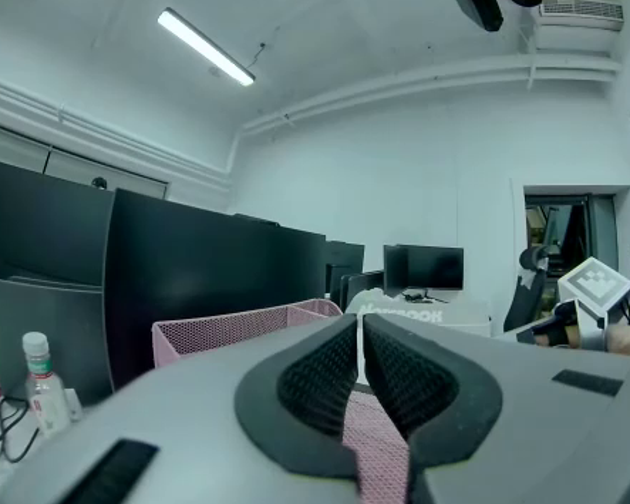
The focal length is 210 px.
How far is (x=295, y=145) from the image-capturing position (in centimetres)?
271.4

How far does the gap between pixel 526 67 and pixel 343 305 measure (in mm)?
2446

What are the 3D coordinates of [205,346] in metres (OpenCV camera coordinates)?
(-0.142, 0.124, 0.268)

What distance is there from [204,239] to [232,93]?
313.8 cm

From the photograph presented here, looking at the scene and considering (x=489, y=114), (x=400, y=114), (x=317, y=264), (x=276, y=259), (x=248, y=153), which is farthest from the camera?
(x=248, y=153)

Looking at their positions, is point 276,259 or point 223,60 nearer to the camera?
point 276,259

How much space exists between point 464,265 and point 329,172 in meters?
1.727

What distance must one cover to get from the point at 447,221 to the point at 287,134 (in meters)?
2.449

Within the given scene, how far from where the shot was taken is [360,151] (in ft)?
7.073

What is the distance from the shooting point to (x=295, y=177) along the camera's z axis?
265.6cm

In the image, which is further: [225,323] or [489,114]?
[489,114]

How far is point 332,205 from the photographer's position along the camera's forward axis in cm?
231.8

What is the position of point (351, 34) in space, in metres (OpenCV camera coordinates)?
(0.281, -2.182, 1.486)

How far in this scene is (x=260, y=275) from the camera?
465mm

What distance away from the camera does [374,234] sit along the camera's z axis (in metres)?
2.025

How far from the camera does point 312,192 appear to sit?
2484 millimetres

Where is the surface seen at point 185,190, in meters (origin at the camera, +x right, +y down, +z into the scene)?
(-1.820, -0.787, 2.762)

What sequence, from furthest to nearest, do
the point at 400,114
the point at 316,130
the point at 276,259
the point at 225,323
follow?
the point at 316,130 > the point at 400,114 > the point at 276,259 > the point at 225,323

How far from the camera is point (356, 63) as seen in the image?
1856 millimetres

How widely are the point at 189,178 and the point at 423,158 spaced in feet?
9.681

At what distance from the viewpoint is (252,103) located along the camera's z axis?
8.765ft

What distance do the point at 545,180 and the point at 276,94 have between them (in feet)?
10.859

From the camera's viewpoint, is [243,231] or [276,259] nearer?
[243,231]
